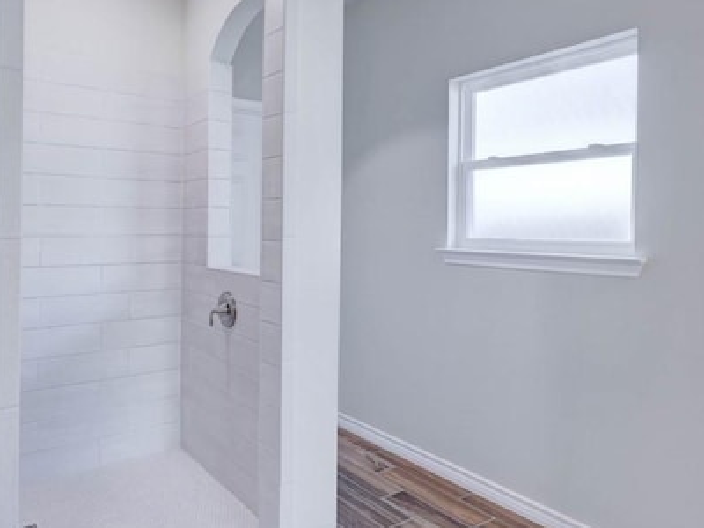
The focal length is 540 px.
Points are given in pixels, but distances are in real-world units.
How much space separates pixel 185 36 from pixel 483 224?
184 cm

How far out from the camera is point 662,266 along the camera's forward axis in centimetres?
202

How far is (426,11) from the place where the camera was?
2771 mm

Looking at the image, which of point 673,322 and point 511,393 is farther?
point 511,393

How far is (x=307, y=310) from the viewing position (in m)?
1.91

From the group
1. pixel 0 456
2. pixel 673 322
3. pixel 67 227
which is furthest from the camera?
pixel 67 227

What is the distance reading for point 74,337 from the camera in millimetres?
2548

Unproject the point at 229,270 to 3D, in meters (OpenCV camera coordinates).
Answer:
(-0.56, 0.03, 2.41)

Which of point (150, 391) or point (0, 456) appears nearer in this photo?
point (0, 456)

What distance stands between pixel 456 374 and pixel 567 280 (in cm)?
73

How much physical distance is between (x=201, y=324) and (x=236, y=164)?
3.32 feet

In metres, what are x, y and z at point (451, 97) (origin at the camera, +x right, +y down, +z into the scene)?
(0.48, -0.82, 2.70)

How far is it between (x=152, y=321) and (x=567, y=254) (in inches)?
78.9

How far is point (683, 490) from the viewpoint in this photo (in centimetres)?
201

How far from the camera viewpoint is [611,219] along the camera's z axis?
2.22m

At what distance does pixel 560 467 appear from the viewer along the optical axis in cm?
235

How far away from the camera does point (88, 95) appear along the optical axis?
8.26 feet

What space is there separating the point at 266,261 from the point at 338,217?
308 mm

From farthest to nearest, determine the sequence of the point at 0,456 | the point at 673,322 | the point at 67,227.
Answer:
the point at 67,227 → the point at 673,322 → the point at 0,456

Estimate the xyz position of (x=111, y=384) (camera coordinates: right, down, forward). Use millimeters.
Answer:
(-1224, 612, 2674)

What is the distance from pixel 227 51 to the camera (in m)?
2.55

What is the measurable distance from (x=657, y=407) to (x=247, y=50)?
2851 mm
